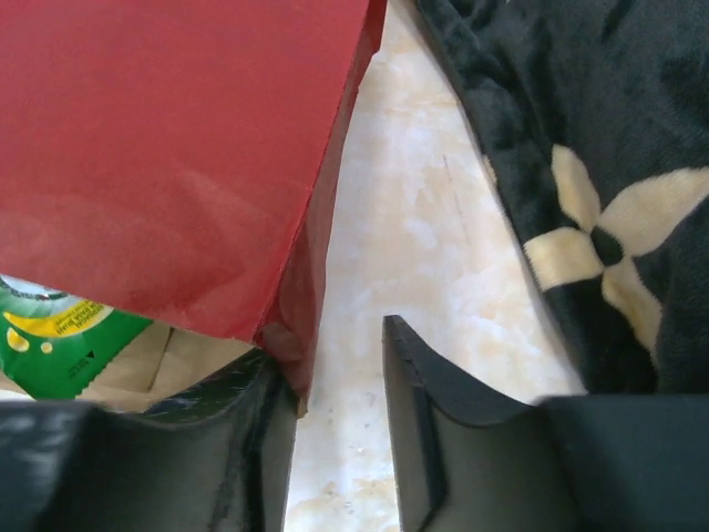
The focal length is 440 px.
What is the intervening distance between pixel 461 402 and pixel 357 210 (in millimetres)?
200

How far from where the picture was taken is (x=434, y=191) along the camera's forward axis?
28.2 cm

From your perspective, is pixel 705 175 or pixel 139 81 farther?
pixel 705 175

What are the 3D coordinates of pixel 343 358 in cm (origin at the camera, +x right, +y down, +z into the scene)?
(-0.6, 4.8, 23.4)

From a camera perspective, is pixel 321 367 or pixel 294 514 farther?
pixel 321 367

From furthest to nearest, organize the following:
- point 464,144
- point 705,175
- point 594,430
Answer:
1. point 464,144
2. point 705,175
3. point 594,430

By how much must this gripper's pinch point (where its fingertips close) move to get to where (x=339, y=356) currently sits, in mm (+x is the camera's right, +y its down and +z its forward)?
(-4, 27, 86)

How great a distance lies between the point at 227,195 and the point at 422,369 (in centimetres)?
6.6

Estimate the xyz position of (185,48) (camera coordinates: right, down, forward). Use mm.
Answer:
(-52, -69, 134)

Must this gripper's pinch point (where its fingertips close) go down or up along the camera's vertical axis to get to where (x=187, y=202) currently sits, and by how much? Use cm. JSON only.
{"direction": "up", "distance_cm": 3.7}

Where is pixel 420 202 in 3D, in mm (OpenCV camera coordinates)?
(42, -43, 277)

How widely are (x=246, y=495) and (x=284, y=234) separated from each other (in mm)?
61

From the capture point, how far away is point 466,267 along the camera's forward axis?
0.866 ft

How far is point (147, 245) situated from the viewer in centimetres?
10.2

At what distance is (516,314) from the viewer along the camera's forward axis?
0.257 metres

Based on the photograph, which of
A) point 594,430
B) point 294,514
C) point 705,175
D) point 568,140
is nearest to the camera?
point 594,430

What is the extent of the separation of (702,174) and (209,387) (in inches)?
7.96

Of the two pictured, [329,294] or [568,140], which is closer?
[329,294]

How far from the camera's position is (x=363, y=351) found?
0.237m

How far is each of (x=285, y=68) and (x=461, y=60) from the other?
20.5cm

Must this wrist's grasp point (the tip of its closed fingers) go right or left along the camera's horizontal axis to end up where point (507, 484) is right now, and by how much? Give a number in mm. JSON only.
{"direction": "right", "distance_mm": 21}

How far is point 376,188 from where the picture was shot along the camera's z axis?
0.907 ft

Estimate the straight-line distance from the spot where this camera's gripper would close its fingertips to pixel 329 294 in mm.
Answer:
99

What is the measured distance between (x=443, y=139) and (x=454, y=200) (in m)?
0.048

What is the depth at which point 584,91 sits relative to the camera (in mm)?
243

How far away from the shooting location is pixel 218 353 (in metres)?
0.221

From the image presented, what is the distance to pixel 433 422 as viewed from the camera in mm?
73
